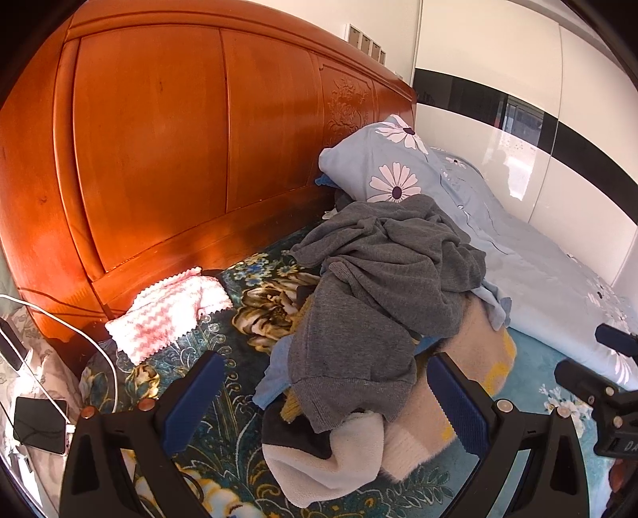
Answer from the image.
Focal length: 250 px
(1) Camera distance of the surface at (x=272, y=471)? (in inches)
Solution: 7.9 inches from the camera.
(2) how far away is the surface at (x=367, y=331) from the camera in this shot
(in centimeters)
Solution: 22.3 centimeters or so.
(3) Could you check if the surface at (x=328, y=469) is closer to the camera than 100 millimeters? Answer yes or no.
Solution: no
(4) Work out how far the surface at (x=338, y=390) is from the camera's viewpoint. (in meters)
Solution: Roughly 0.207 meters from the viewpoint.
